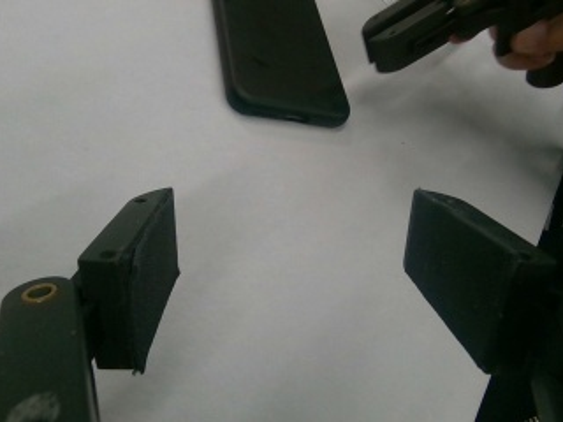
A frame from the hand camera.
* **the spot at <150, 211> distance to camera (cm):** 8.6
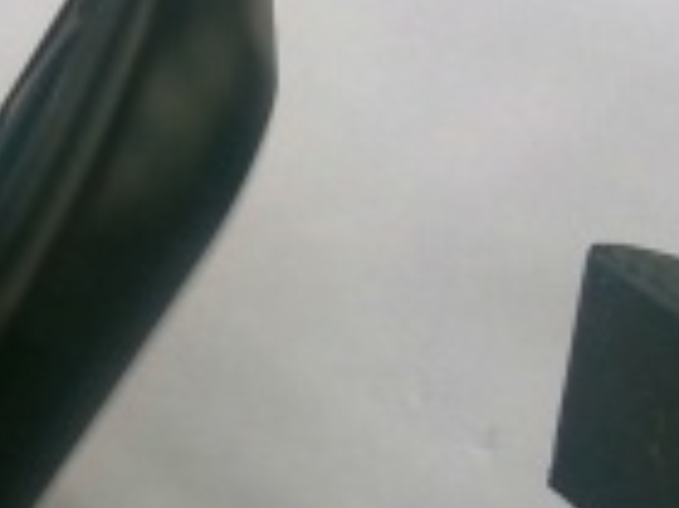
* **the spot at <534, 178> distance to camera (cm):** 25.4
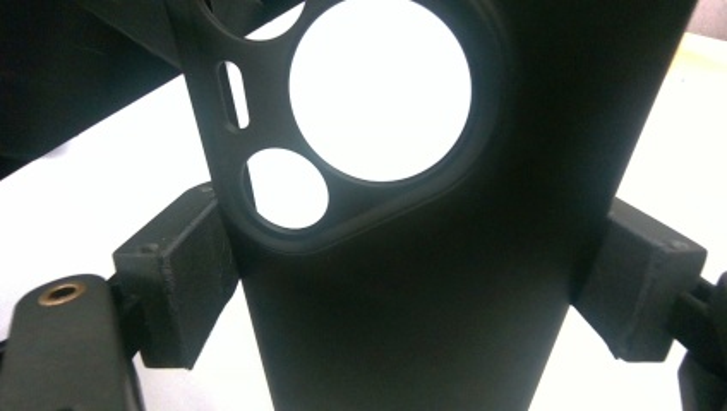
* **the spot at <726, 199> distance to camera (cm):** 22.3
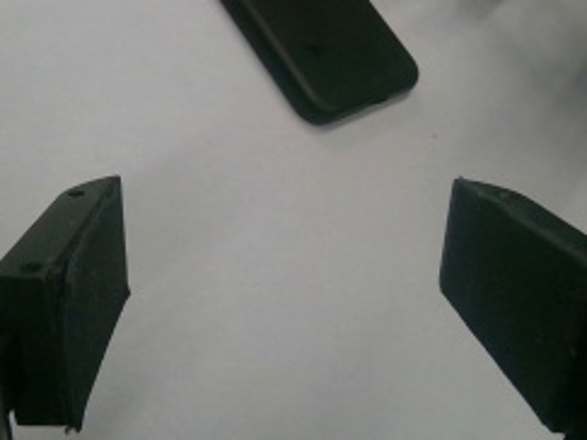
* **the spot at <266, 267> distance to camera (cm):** 18.4
